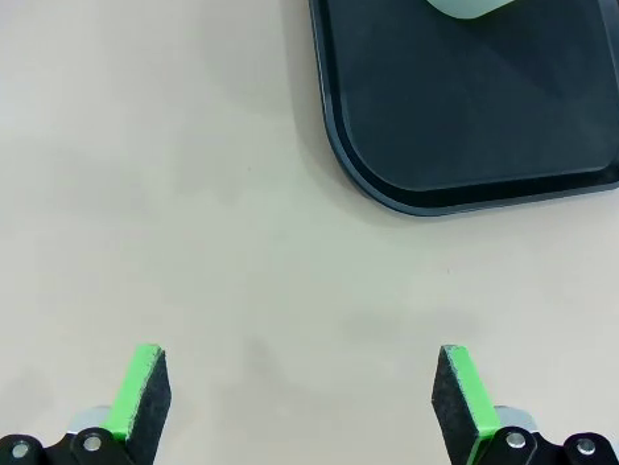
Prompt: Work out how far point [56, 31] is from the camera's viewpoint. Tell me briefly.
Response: Measured from the camera, point [56, 31] is 22.4cm away.

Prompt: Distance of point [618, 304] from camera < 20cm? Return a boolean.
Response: False

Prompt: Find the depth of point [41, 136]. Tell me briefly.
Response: The z-distance from the camera to point [41, 136] is 22.6cm.

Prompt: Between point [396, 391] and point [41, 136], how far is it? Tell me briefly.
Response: The distance of point [41, 136] from point [396, 391] is about 25.4cm.

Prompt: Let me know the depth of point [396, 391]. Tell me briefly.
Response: From the lens, point [396, 391] is about 28.0cm away.

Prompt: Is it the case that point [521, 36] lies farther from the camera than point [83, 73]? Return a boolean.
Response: True

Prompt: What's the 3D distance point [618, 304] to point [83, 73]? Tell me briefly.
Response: The 3D distance between point [618, 304] and point [83, 73] comes to 40.7cm.

